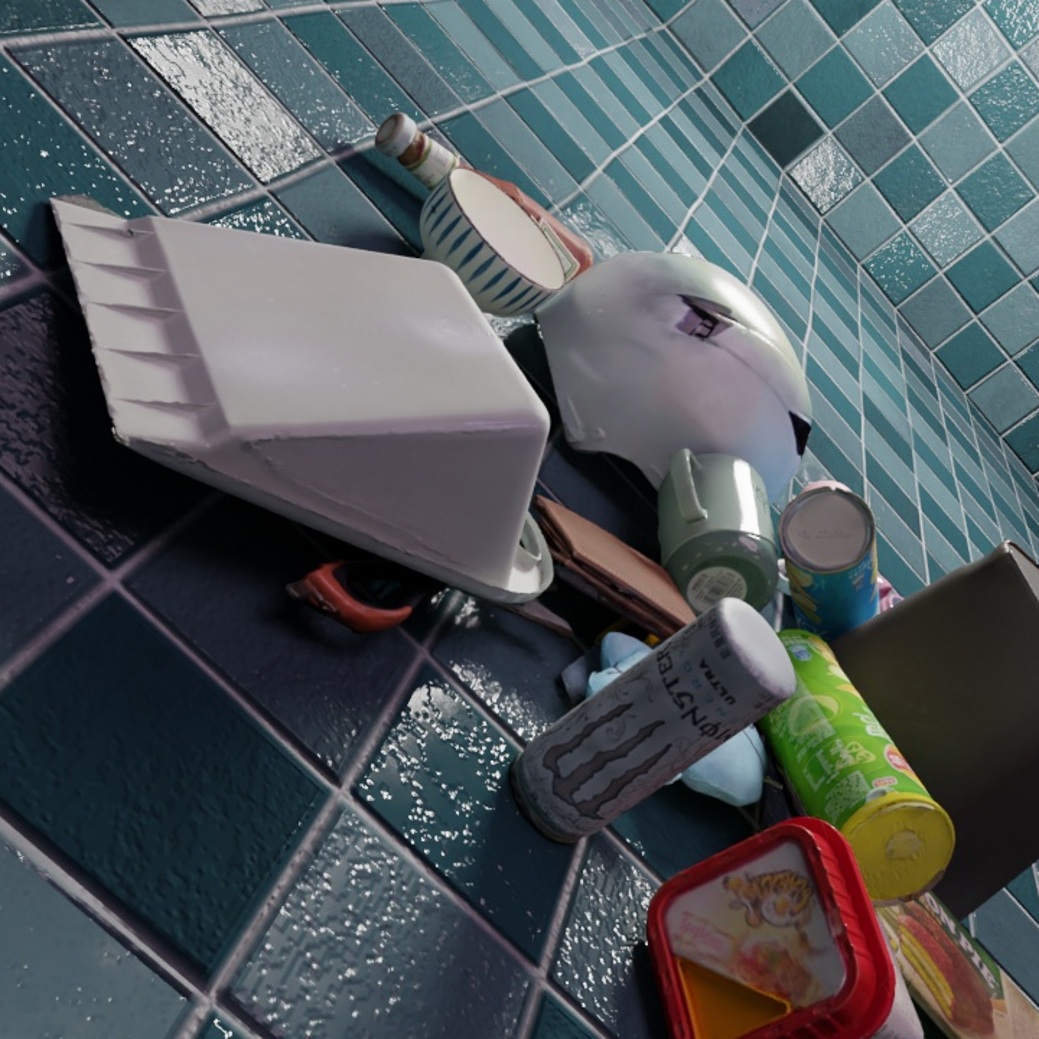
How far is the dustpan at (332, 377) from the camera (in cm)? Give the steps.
Edges: (53, 218), (548, 425)
True span across the view ≈ 27.9 cm
Span in the image = √((548 − 53)² + (425 − 218)²) = 537 px
Focal length ≈ 1320 px
Distance = focal length × true span ÷ span in the image = 1320 × 27.9 ÷ 537 = 68.6 cm
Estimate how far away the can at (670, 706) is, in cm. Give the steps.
Edges: (523, 812), (776, 633)
True span across the view ≈ 15.5 cm
Span in the image = √((776 − 523)² + (812 − 633)²) = 310 px
Distance = focal length × true span ÷ span in the image = 1320 × 15.5 ÷ 310 = 66.0 cm
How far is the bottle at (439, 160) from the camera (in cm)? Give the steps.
Edges: (379, 126), (592, 264)
True span across the view ≈ 20.6 cm
Span in the image = √((592 − 379)² + (264 − 126)²) = 254 px
Distance = focal length × true span ÷ span in the image = 1320 × 20.6 ÷ 254 = 107.1 cm
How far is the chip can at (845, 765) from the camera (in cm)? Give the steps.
Edges: (777, 634), (945, 870)
True span across the view ≈ 18.2 cm
Span in the image = √((945 − 777)² + (870 − 634)²) = 290 px
Distance = focal length × true span ÷ span in the image = 1320 × 18.2 ÷ 290 = 82.8 cm
